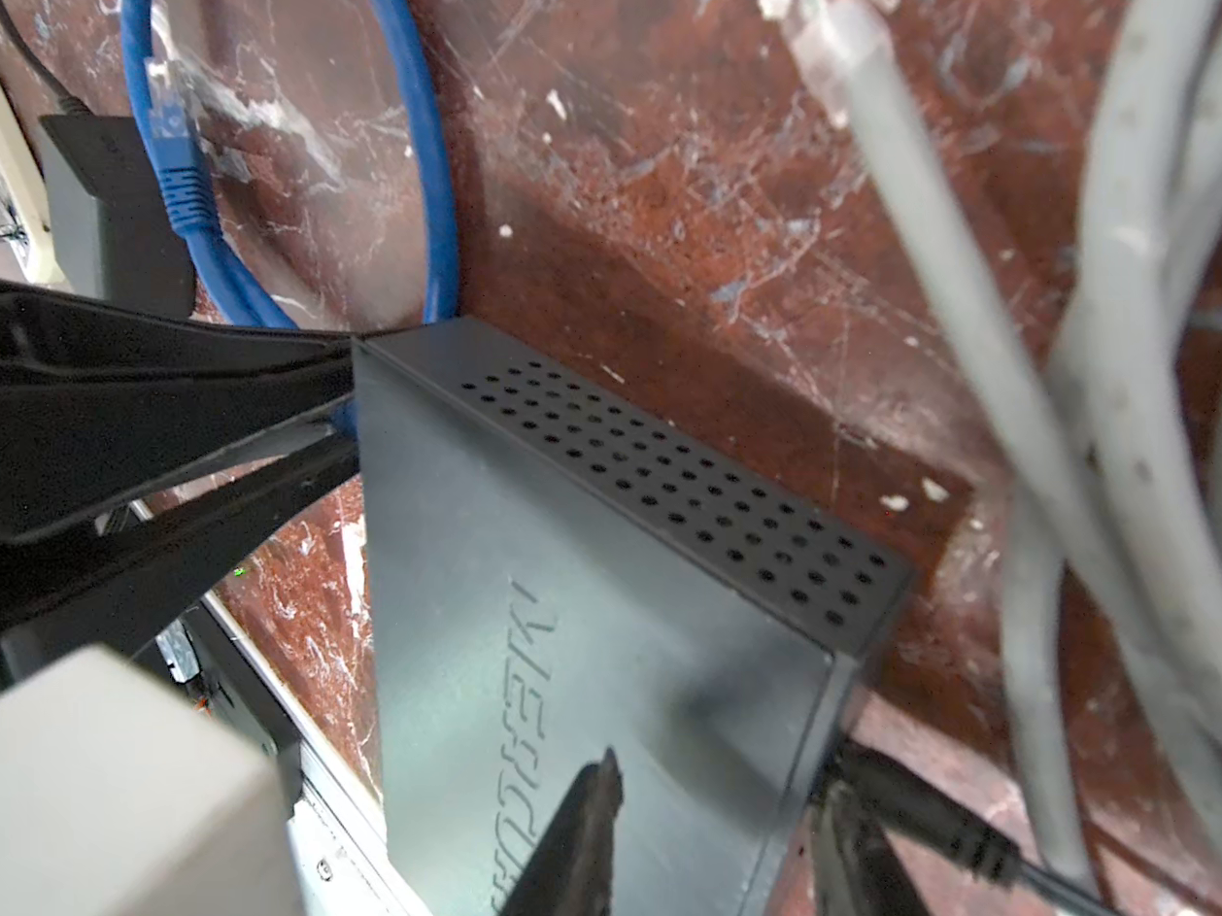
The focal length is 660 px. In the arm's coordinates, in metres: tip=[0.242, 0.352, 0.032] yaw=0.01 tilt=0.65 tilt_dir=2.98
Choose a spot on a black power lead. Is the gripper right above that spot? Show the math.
Black power lead: pixel (903, 800)
Spot straight below the gripper: (705, 782)
Offset right in the picture ≈ 0.024 m
Offset up in the picture ≈ 0.001 m
Picture right, in the arm's axes = (cos(yaw), sin(yaw)) = (cos(0.01), sin(0.01)) = (1.000, 0.010)
Picture up, in the arm's axes = (-sin(yaw), cos(yaw)) = (-0.010, 1.000)
Move = offset right · picture right + offset up · picture up = 0.024 · (1.000, 0.010) + 0.001 · (-0.010, 1.000) = (0.024, 0.001) m
Target = tip + move = (0.242, 0.352) + (0.024, 0.001) = (0.266, 0.353) m
Length of the move = √(0.024² + 0.001²) = 0.024 m
Lined up (within 0.02 m)? 0.024 ≥ 0.02, so no
